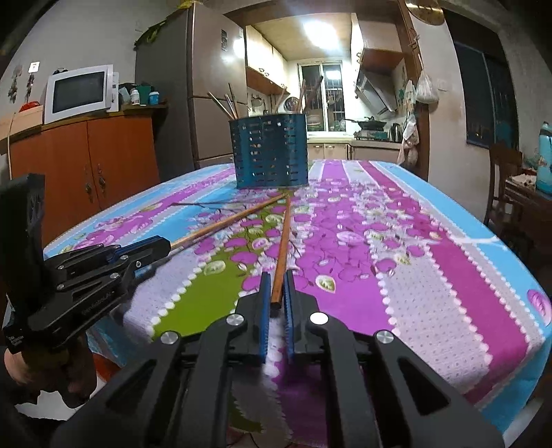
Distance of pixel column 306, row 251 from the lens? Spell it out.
Eighteen centimetres
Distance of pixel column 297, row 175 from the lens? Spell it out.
Thirty-eight centimetres
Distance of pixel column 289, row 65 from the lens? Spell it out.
Two hundred ninety-three centimetres
